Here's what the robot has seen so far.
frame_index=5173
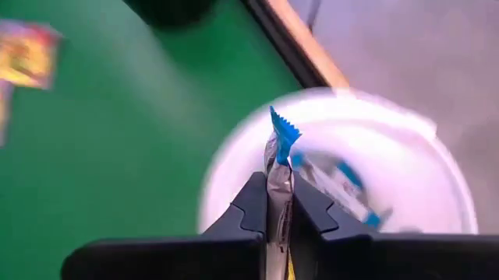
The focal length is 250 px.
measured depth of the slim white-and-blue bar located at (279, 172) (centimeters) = 8.9
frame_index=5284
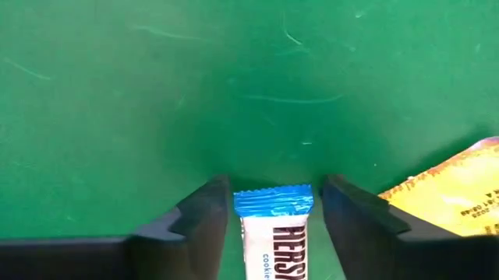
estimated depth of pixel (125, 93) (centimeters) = 9.5
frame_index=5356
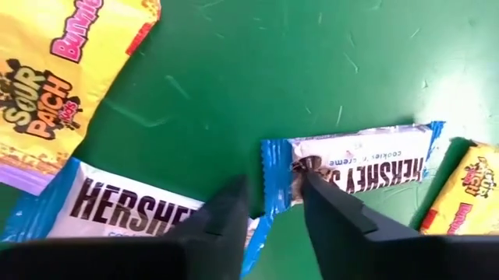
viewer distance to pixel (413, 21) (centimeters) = 10.7
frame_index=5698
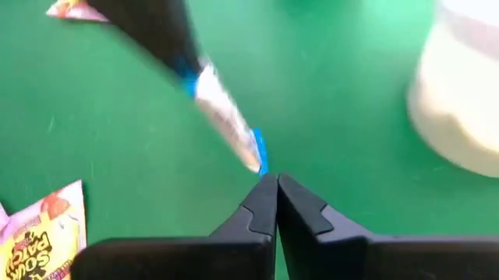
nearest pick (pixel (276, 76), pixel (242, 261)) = pixel (242, 261)
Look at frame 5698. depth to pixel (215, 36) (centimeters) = 24.9
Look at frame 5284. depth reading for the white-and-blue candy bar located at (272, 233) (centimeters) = 9.7
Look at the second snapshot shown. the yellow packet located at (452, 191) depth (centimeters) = 9.5
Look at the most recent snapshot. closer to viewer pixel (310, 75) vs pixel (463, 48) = pixel (463, 48)
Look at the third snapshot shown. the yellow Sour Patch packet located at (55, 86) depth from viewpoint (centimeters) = 6.8
